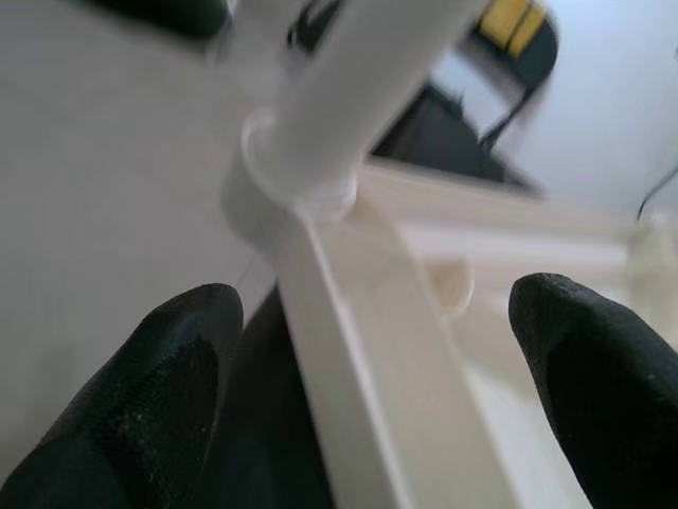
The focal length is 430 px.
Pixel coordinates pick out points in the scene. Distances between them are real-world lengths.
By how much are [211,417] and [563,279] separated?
7.4 centimetres

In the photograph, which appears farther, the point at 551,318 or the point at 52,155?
the point at 52,155

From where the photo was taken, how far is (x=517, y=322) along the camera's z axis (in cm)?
9.8

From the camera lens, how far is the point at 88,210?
0.833m

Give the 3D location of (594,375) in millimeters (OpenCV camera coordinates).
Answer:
(42, 20, 70)

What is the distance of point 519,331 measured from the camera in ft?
0.319

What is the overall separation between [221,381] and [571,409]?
0.066 m

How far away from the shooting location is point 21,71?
0.845 m

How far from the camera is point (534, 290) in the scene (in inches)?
3.54

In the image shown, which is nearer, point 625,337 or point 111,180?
point 625,337

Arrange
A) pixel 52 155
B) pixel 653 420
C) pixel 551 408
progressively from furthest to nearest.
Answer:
pixel 52 155, pixel 551 408, pixel 653 420

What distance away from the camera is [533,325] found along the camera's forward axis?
0.090 metres

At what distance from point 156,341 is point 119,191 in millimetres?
879

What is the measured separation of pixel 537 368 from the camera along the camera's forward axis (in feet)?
0.292

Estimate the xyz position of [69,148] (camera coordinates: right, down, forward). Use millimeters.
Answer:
(-517, -195, 839)

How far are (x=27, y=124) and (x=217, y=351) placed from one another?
0.973m

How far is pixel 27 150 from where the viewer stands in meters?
0.824

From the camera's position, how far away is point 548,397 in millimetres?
86

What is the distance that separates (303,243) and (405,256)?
4.3cm

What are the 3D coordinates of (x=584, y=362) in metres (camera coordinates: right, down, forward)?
(0.041, 0.019, 0.072)

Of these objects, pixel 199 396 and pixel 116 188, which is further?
pixel 116 188

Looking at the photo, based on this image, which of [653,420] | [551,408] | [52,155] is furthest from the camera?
[52,155]
